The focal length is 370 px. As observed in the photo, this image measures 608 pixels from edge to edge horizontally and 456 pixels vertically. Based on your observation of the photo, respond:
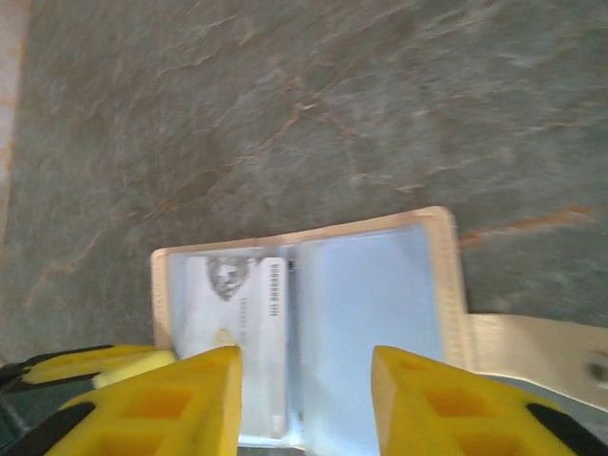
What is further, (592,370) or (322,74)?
(322,74)

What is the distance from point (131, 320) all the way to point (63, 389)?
0.126 metres

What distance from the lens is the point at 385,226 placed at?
160mm

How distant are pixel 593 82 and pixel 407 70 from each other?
0.067 meters

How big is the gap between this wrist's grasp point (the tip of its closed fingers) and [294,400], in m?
0.094

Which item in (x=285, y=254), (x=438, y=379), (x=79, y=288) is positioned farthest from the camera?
(x=79, y=288)

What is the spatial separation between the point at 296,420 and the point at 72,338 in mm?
255

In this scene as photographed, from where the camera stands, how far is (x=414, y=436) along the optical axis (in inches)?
2.38

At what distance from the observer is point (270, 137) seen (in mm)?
204

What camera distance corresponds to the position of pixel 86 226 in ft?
1.066

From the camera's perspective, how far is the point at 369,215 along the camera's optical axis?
0.166 metres

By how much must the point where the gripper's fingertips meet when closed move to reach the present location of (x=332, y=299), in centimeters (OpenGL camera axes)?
(1.0, 0.2, -7.1)

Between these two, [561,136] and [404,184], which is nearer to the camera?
[561,136]

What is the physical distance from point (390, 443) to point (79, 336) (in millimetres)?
328

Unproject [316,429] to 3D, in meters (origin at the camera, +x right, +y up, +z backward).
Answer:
(0.004, -0.093, -0.167)

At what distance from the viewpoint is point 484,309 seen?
0.445 ft

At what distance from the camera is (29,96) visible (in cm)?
43.7

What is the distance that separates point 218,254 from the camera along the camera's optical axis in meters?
0.191

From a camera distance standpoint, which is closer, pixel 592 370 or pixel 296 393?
pixel 592 370

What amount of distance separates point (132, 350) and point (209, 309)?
0.162 ft

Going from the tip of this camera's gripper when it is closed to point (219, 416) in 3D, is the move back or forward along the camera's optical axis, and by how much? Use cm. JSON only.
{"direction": "back", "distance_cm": 2.2}

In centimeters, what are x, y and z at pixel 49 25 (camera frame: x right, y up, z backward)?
(-29.0, 22.4, -41.3)

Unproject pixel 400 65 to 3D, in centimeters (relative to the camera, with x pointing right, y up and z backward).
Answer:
(4.1, 7.0, -16.2)

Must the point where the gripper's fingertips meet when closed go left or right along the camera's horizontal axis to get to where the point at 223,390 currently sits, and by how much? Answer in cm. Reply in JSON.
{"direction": "left", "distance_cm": 1.7}

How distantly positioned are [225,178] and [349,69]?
95 millimetres

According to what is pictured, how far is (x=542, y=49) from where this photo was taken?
13.0cm

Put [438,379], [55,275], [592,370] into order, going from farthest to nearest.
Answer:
1. [55,275]
2. [592,370]
3. [438,379]
